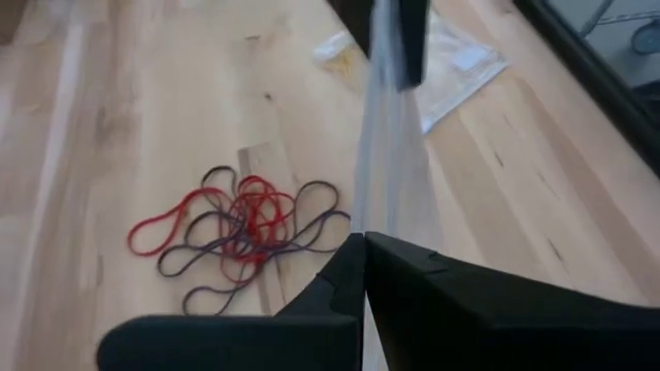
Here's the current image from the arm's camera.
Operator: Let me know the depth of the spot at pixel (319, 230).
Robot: About 27.2 cm from the camera.
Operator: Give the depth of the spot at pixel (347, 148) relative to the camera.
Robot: 31.1 cm, roughly.
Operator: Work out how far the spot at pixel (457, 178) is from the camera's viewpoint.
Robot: Around 29.5 cm.
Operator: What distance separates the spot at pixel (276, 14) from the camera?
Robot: 40.6 cm from the camera.
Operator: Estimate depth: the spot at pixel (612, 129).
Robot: Somewhere near 31.9 cm.
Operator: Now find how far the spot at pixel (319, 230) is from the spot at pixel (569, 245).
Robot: Roughly 20.1 cm.
